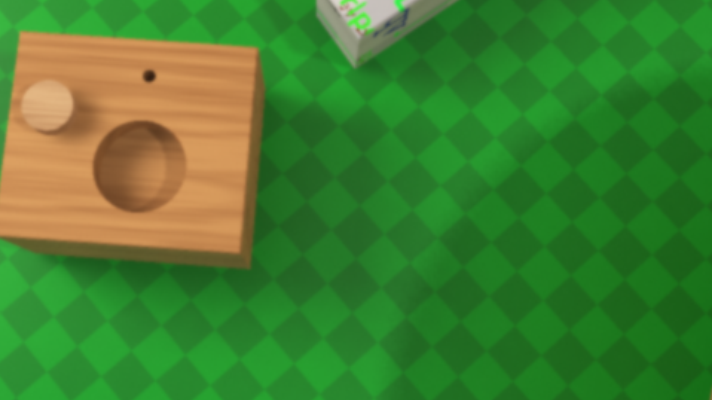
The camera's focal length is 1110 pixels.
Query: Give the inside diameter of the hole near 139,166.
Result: 2.9cm
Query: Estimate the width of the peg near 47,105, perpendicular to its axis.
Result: 1.6cm
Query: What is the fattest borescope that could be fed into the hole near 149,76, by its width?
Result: 0.4cm
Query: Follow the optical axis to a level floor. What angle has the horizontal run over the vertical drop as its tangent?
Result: 9 deg
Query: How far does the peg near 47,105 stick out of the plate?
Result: 0.7cm
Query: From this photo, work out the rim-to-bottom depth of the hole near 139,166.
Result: 1.2cm
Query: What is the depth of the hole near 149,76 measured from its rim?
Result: 0.6cm
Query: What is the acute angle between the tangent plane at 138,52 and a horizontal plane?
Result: 0 deg
